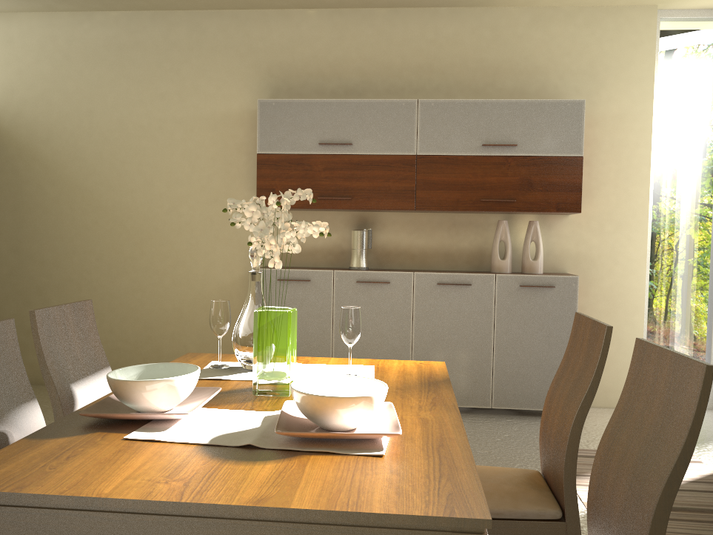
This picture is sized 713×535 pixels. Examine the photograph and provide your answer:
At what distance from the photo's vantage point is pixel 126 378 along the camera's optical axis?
1740 millimetres

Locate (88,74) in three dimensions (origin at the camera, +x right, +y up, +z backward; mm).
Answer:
(-2126, 1529, -5197)

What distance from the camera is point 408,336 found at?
474cm

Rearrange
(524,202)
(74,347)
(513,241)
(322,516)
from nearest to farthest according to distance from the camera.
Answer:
(322,516), (74,347), (524,202), (513,241)

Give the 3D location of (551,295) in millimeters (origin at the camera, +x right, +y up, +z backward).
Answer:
(1381, -197, -4654)

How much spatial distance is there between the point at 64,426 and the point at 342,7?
4214 millimetres

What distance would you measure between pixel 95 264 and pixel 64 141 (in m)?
1.01

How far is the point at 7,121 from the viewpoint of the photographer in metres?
5.27

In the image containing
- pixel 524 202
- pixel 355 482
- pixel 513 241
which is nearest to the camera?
pixel 355 482

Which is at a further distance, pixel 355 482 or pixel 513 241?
pixel 513 241

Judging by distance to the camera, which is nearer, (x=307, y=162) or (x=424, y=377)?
(x=424, y=377)

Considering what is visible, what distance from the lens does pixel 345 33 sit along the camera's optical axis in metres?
5.03

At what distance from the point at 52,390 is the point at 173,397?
1.91ft

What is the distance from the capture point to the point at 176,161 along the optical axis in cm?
517

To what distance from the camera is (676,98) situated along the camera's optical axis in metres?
4.97

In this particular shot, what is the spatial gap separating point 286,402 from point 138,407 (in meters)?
0.37

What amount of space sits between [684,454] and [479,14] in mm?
4291

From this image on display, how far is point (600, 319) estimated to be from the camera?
196 inches

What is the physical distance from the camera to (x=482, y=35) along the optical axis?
16.2 feet

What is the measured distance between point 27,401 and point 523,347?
361cm

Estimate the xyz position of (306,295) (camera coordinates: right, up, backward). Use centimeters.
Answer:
(-36, -20, -479)

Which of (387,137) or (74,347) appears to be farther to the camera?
(387,137)

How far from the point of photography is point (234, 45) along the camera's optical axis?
5.10m
